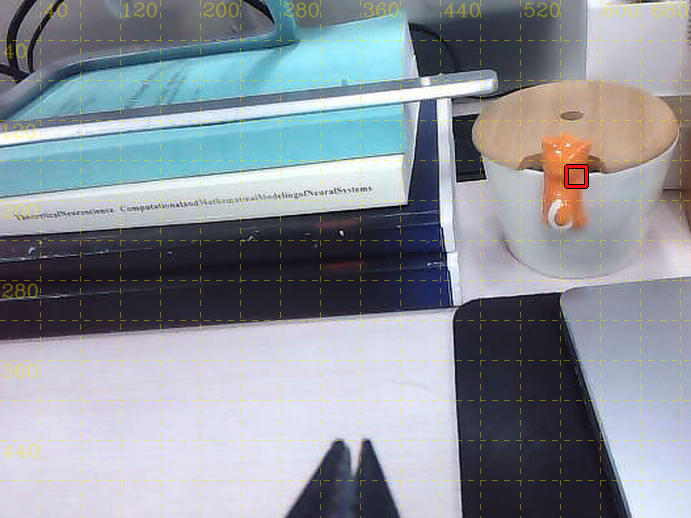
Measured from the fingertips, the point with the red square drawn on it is 20 centimetres away.
